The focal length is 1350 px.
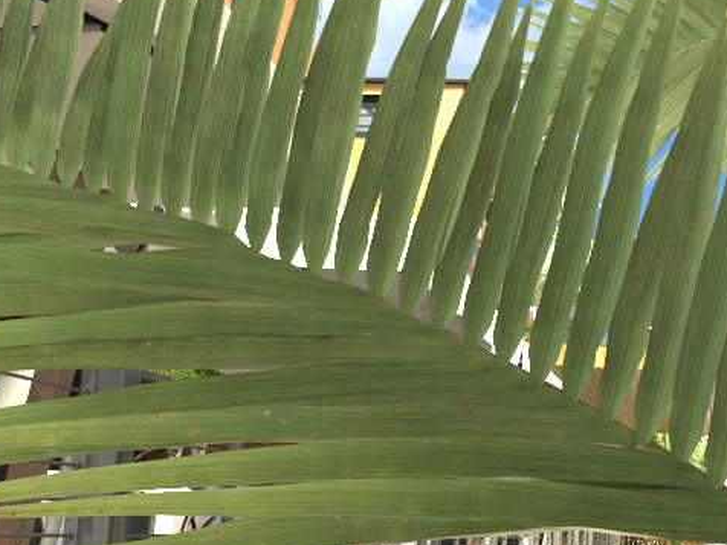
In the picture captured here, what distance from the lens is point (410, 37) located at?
75 centimetres

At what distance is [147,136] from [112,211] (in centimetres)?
11

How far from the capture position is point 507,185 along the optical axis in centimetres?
64

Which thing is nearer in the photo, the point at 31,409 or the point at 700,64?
the point at 31,409

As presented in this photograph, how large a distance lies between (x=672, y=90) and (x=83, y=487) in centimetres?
148

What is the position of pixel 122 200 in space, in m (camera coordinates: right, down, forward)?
(-0.12, -0.04, 0.68)

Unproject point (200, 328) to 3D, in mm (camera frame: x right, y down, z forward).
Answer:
(-61, 21, 511)

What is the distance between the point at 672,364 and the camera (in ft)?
1.84

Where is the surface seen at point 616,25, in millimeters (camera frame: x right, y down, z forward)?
(362, -354, 1926)

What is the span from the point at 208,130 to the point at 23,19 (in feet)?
0.67

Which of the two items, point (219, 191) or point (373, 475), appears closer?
point (373, 475)

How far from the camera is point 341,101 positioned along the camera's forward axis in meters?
0.68

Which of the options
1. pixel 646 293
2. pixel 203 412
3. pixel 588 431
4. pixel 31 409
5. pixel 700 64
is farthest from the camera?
pixel 700 64

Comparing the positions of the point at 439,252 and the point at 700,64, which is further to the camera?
the point at 700,64

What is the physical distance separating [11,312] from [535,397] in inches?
8.1

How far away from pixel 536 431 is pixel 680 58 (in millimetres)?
1366

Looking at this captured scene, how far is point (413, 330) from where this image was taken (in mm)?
569

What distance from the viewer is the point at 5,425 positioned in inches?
18.1

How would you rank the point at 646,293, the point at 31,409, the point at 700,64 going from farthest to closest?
the point at 700,64, the point at 646,293, the point at 31,409

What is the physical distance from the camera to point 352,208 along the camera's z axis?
65 centimetres

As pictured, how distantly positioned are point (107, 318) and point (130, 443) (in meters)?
0.06

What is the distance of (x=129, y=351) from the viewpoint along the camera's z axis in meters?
0.48

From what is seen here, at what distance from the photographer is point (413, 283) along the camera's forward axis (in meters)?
0.62
